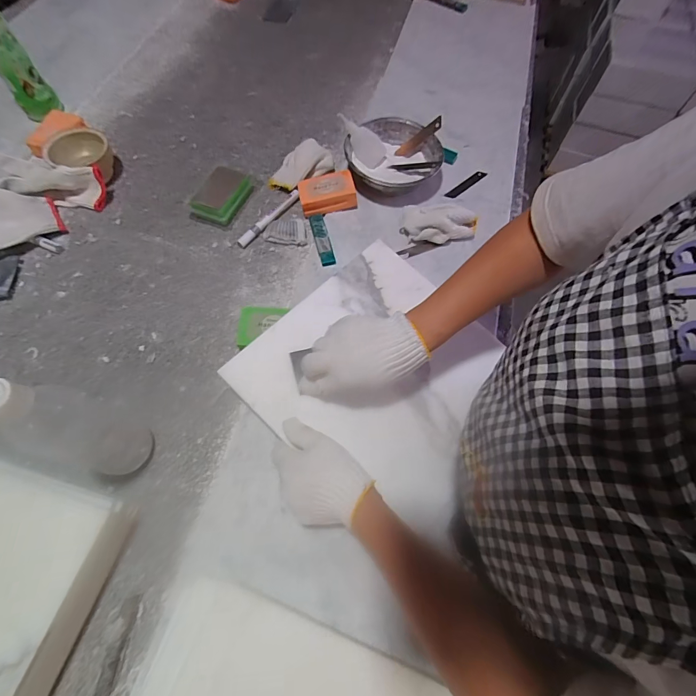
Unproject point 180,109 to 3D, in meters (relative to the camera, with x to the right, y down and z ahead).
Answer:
(-0.329, -0.469, 0.717)

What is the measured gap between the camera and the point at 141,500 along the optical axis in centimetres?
42.9

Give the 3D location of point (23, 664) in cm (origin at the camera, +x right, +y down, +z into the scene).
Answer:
(-28.2, 27.4, 31.7)

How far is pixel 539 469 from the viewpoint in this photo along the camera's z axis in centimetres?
21.3

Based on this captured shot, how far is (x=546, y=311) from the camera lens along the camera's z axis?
0.853 ft

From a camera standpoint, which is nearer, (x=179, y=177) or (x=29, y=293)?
(x=29, y=293)

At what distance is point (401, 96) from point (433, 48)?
19.8 cm

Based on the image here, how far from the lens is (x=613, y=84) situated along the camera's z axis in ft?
4.47

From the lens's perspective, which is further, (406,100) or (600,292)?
(406,100)

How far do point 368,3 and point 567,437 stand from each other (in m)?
1.25

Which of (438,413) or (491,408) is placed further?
(438,413)

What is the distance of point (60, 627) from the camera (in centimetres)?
34.3

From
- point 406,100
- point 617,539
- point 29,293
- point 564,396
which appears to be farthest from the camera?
point 406,100

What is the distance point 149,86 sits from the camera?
2.473 feet

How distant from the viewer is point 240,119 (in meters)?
0.71

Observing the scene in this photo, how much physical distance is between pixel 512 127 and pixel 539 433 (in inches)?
29.03

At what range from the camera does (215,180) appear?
0.60 metres

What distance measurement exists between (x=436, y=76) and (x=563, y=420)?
0.85 meters

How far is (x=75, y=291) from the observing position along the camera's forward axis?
0.55 m

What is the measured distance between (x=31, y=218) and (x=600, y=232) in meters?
0.77

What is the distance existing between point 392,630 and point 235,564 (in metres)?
0.18

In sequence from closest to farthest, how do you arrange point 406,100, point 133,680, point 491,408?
point 491,408
point 133,680
point 406,100

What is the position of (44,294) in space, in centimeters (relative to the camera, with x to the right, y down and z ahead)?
(-45.4, -8.0, 54.5)
